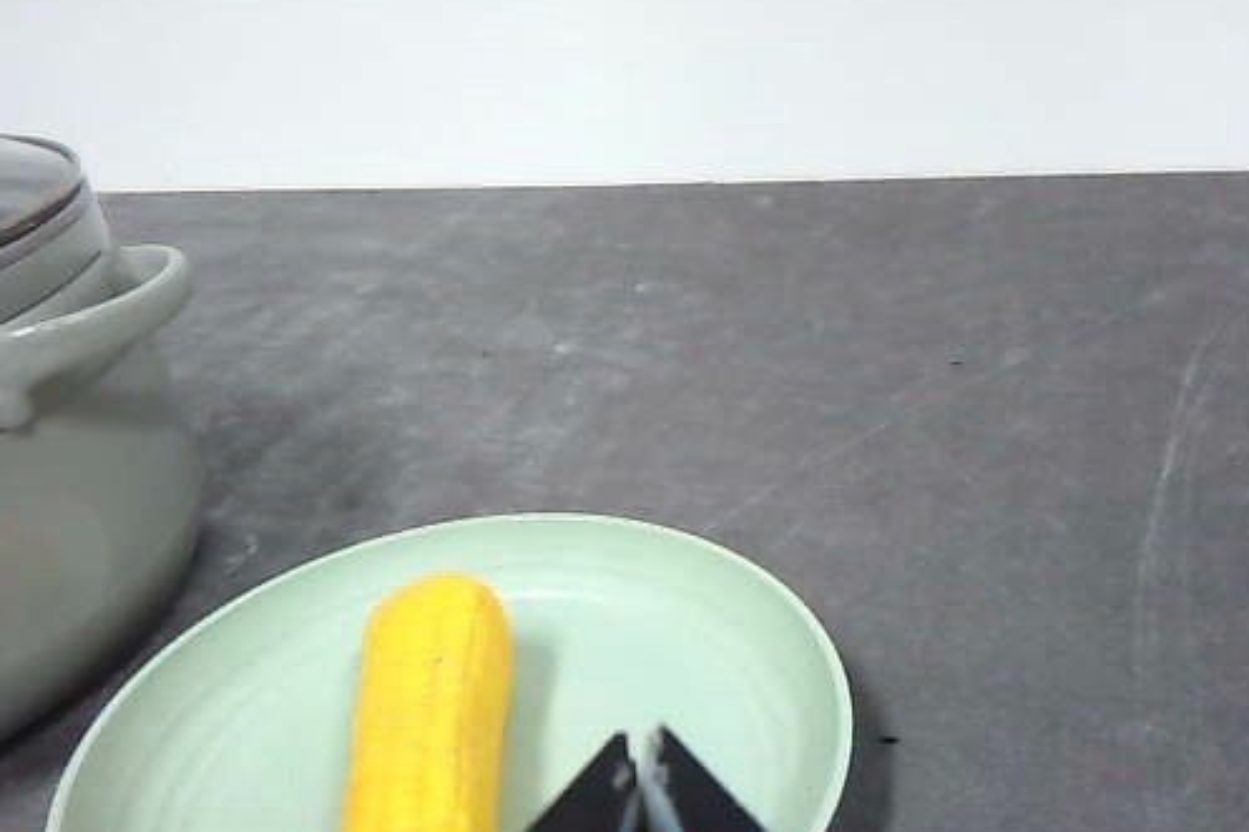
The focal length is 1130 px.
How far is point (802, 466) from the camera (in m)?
0.442
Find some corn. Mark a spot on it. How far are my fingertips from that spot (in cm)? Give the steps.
Where the fingertips would meet: at (642, 760), depth: about 13.4 cm
Corn: at (436, 652), depth: about 29.8 cm
Ahead = object depth - fingertip depth = 29.8 - 13.4 = 16.4 cm
Right of the fingertips: about -5.5 cm
Down from the fingertips: about 0.3 cm
Straight-line distance = sqrt(ahead^2 + right^2 + down^2) = sqrt(16.4^2 + (-5.5)^2 + 0.3^2) = 17.3 cm
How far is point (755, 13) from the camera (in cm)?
71.5
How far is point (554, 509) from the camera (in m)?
0.435
